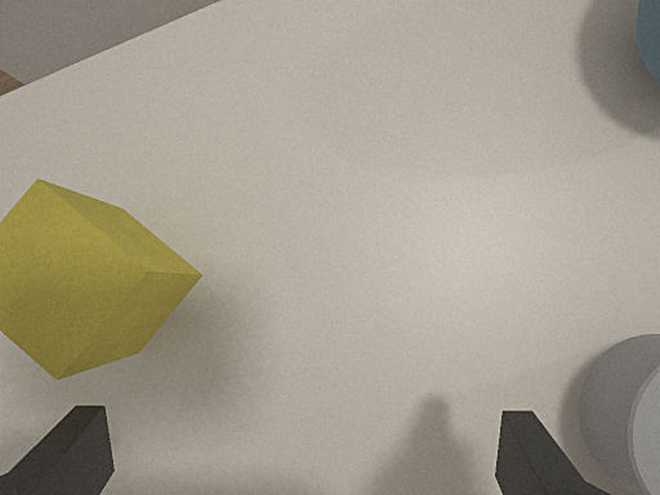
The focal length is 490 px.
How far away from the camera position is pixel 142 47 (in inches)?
7.43

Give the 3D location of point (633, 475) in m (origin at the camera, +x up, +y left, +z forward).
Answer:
(-0.067, -0.090, 0.144)

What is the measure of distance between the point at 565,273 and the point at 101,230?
0.15 metres

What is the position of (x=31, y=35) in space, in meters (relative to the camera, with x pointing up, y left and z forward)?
(0.254, 0.358, 0.584)

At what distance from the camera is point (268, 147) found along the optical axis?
0.18m

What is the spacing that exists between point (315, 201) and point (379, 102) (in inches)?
1.77

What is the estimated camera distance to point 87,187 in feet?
0.61

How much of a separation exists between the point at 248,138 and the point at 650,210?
0.15 m

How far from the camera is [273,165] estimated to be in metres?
0.18

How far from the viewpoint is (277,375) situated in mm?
178

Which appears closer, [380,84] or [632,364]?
[632,364]

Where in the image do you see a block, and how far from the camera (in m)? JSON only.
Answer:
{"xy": [83, 280], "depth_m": 0.130}

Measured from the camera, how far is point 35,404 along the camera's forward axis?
0.18m

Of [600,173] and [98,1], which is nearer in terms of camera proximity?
[600,173]

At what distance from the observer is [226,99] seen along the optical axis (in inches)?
7.33

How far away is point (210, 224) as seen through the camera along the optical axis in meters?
0.18

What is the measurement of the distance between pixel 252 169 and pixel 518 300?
0.11 metres
